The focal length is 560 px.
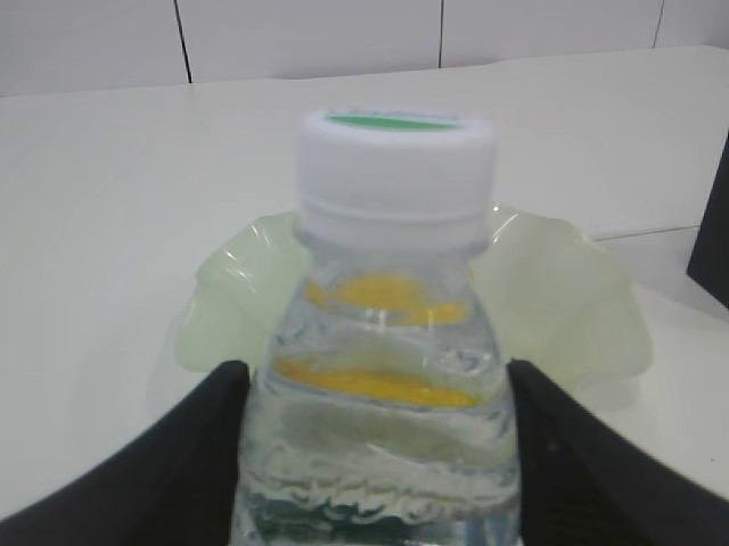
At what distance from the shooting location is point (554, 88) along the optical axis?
0.786m

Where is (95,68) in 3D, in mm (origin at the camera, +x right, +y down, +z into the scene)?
(-396, -272, 828)

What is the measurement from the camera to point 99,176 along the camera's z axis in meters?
0.552

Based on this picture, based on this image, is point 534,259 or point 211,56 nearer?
point 534,259

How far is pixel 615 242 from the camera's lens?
0.414 meters

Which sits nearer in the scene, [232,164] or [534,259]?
[534,259]

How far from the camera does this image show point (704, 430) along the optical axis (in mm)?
261

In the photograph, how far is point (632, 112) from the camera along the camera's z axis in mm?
680

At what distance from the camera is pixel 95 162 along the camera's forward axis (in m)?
0.589

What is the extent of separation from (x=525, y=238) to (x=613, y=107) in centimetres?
45.9

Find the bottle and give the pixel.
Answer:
(393, 331)

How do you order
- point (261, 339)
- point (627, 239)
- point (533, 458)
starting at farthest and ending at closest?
point (627, 239), point (261, 339), point (533, 458)

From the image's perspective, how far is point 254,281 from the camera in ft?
1.008

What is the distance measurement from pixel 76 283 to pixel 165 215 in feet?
0.354

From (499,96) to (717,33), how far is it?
54.9 centimetres

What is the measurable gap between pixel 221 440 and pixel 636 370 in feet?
0.623

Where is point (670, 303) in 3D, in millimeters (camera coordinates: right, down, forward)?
(188, 30, 349)

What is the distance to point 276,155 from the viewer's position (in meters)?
0.596
